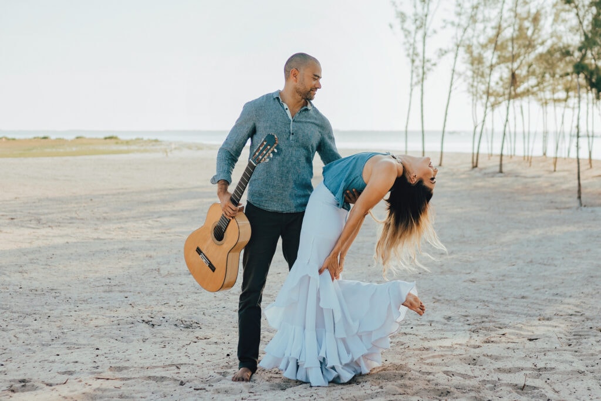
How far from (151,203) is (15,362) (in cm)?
943

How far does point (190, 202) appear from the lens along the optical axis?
13.6 metres

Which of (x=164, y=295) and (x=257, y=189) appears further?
(x=164, y=295)

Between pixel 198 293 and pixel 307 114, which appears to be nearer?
pixel 307 114

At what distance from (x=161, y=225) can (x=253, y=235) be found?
715 centimetres

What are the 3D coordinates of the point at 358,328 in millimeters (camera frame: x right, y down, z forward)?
(373, 825, 3627)

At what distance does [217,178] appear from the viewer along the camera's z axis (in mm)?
3816

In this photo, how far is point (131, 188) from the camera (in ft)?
52.0

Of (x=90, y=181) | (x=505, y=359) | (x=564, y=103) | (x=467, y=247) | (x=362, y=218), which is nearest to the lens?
(x=362, y=218)

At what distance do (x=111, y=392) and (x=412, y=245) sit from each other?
219 cm

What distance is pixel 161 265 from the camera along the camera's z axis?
7.45 m

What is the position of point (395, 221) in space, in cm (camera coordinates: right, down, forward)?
(64, 14, 380)

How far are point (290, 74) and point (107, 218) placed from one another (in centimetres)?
828

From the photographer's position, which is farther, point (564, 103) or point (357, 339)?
point (564, 103)

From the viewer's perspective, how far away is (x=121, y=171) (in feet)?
68.0

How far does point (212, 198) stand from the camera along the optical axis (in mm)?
14320

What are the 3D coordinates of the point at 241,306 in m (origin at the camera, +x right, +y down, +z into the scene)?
(-0.41, 0.74, 3.94)

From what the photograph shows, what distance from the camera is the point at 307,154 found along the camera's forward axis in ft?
12.8

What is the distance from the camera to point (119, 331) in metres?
4.86

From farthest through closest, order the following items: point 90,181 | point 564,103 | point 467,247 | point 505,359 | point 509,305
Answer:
point 564,103 → point 90,181 → point 467,247 → point 509,305 → point 505,359

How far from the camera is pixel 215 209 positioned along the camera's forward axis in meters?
3.91

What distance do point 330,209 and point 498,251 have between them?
18.6 ft

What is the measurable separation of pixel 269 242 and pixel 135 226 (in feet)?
23.3
